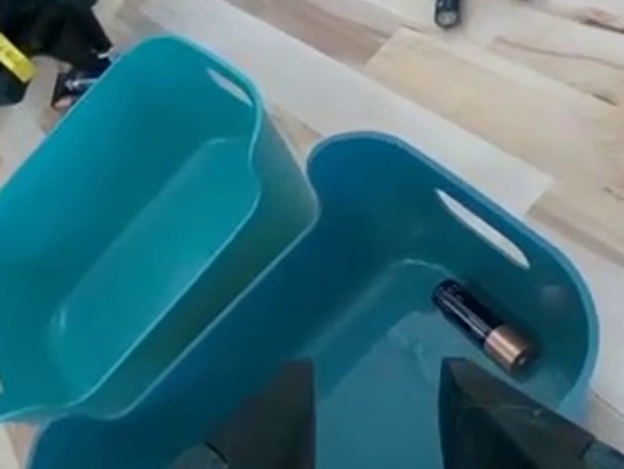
The range from the camera to the spot at (410, 94) is 14.5 in.
The spot at (378, 227) and the spot at (243, 134) are 5.7 in apart.
The direct distance between the spot at (548, 144) and the spot at (265, 166) works out to 5.2 in.
The z-distance from the camera to the spot at (85, 358) is 15.2 in.
The nearer to the camera, of the spot at (243, 134) and the spot at (378, 227), is the spot at (378, 227).
The camera's distance to the spot at (548, 144) comes out to 12.2 in.
The spot at (265, 166) sits 11.8 in from the camera.
